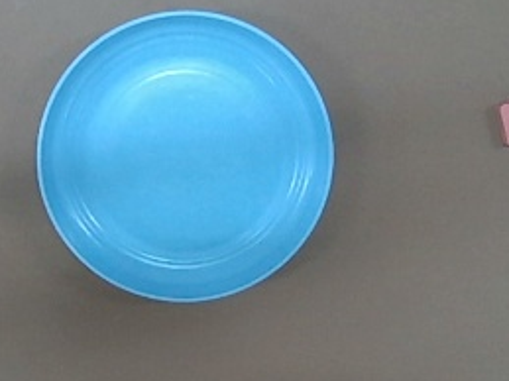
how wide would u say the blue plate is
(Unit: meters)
Around 0.196 meters.
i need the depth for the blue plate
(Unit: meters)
Around 0.522 meters.
